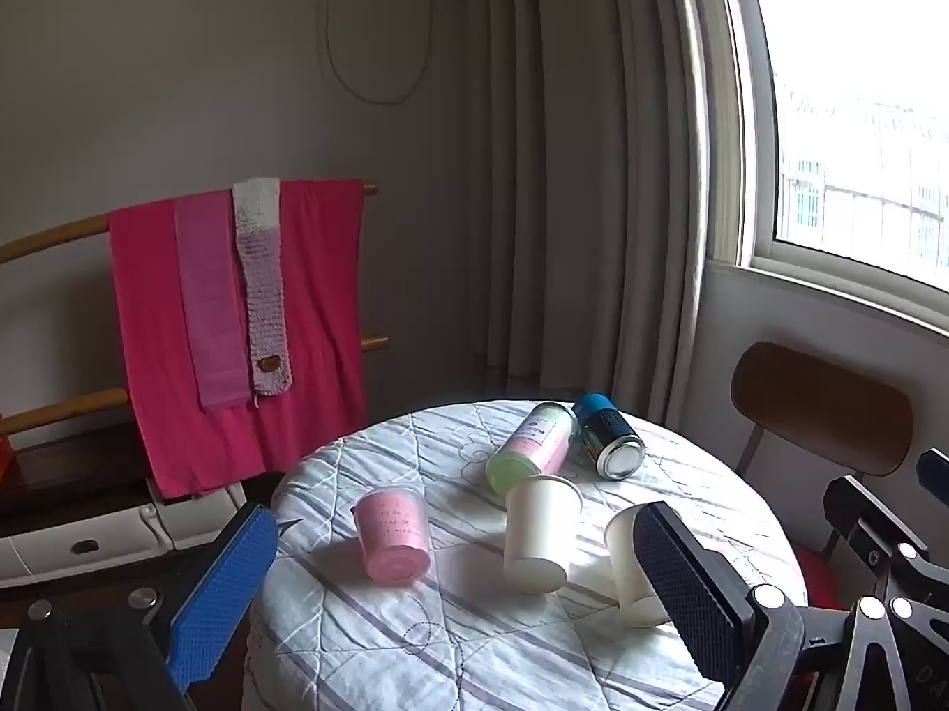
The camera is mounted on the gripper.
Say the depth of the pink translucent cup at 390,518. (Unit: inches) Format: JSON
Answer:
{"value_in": 13.5}
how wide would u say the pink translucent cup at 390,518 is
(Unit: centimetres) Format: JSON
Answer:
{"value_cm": 5.8}
